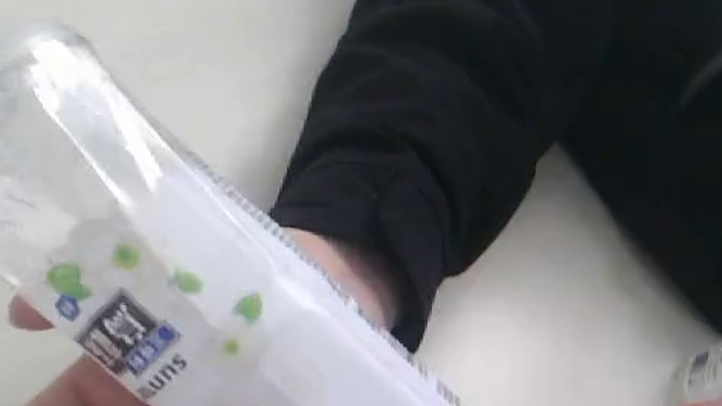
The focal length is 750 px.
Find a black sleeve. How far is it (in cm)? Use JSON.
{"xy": [458, 72], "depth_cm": 40.4}
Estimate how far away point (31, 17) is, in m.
0.394
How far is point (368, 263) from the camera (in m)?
0.336
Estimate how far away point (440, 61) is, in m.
0.403
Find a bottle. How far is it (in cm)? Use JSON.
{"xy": [142, 255], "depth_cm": 15.8}
